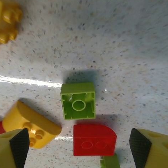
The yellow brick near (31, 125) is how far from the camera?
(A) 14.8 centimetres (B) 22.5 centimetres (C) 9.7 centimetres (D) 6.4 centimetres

A

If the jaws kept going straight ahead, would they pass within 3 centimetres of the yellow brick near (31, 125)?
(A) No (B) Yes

A

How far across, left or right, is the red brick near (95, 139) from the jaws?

right 1.8 centimetres

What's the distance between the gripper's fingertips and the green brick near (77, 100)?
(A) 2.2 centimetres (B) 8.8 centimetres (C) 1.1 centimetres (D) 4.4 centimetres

D

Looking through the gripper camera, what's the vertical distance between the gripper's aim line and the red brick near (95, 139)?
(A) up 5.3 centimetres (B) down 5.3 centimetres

B

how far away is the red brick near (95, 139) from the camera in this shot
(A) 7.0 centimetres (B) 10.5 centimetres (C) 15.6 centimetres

C

